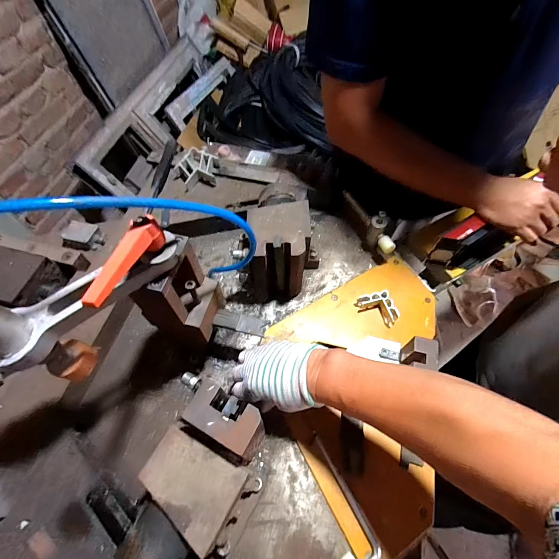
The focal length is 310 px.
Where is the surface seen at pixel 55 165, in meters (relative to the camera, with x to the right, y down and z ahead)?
(-0.844, -0.428, 1.198)

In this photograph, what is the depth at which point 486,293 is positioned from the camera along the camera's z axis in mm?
1465

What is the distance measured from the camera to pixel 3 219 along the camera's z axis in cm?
104.5

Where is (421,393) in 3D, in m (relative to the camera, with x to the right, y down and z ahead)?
(0.127, 0.101, 0.273)

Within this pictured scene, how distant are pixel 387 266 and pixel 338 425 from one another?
293 mm

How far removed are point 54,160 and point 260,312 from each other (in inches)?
45.45

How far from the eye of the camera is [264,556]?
1.221 ft

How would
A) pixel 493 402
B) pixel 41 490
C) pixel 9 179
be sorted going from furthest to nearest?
pixel 9 179 → pixel 41 490 → pixel 493 402

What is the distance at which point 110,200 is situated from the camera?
253mm

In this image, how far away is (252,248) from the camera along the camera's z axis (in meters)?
0.39

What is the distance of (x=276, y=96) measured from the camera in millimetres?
1268

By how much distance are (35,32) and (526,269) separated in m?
2.21

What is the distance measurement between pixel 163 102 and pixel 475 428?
1.49 metres

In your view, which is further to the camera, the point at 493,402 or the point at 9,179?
the point at 9,179

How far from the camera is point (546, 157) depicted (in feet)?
1.03

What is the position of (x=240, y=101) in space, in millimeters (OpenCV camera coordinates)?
(-163, -751, 1333)

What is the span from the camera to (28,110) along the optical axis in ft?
3.50

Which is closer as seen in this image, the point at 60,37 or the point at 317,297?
the point at 317,297

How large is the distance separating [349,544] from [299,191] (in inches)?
21.74

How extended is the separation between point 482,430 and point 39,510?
47.2 cm

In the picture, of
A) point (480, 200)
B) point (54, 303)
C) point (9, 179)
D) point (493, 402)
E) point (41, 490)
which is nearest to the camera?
point (493, 402)

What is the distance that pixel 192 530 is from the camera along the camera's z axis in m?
0.31
